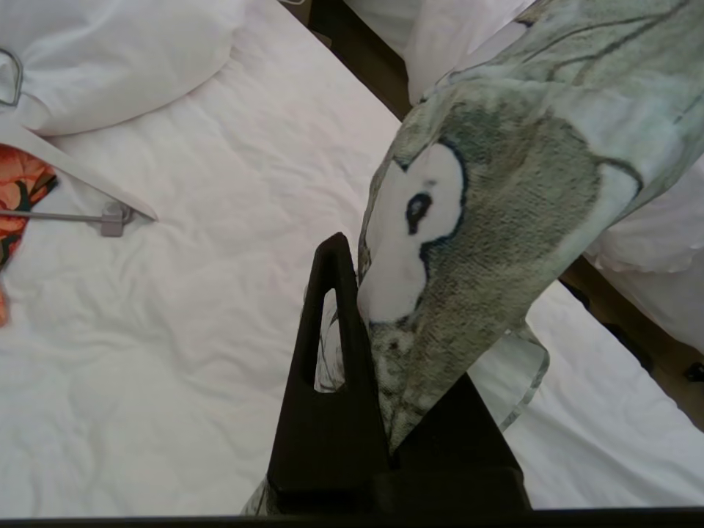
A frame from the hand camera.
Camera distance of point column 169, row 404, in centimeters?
53.5 cm

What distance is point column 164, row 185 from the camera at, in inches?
28.1 in

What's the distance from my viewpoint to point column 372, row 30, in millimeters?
1596 mm

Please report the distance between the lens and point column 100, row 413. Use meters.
0.513 m

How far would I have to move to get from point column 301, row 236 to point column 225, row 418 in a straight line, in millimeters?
288 mm

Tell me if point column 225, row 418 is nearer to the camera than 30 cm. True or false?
false

